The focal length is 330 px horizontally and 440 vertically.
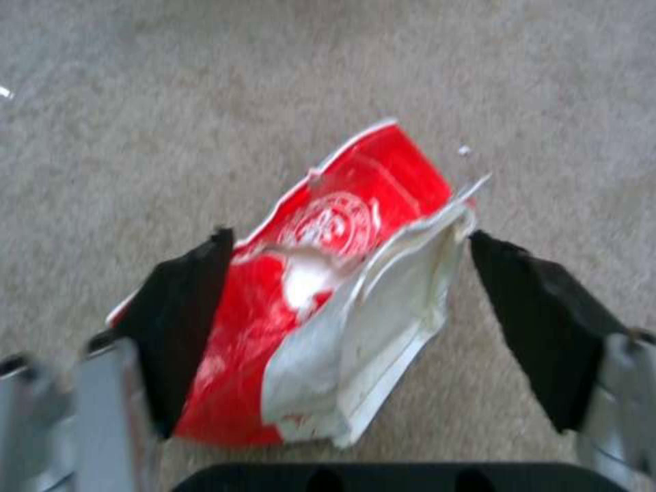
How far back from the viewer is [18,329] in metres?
0.139

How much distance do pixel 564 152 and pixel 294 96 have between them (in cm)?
20.7

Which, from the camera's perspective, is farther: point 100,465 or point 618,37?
point 618,37

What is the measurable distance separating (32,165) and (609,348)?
9.69 inches

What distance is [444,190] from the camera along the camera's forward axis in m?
0.172

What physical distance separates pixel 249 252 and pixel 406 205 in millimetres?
72

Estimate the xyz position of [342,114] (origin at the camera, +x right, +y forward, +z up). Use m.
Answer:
(0.010, 0.232, 0.070)

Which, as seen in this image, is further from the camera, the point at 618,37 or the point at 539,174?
the point at 618,37

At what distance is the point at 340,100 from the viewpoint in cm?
23.8

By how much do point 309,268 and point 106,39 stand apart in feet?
0.685

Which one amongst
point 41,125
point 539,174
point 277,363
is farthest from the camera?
point 539,174

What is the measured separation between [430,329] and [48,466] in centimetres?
14.6

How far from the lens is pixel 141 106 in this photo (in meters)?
0.206

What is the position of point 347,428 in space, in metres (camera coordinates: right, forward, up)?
(0.008, 0.136, -0.055)

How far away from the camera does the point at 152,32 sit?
0.782 feet

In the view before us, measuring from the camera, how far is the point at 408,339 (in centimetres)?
16.0

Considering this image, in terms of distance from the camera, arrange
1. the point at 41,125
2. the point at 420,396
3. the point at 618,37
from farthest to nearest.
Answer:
the point at 618,37
the point at 41,125
the point at 420,396

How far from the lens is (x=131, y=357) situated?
0.222ft

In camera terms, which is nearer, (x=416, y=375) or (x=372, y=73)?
(x=416, y=375)

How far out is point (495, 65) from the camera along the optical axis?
0.293m

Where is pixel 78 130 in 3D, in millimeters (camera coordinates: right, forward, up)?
(-145, 190, 51)

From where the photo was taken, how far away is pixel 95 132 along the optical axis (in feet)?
0.627

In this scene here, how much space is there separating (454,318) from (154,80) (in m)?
0.217
